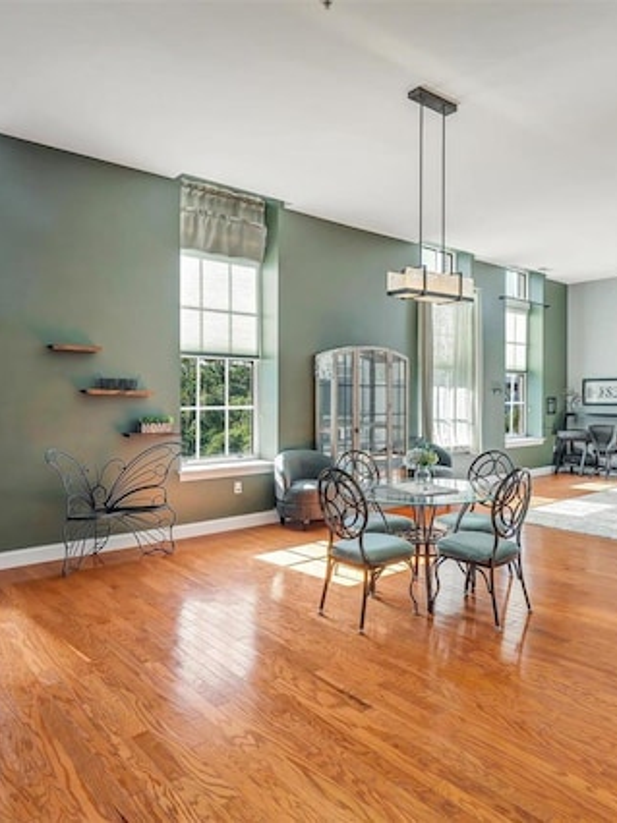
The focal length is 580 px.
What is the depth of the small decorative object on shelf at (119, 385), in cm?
489.5
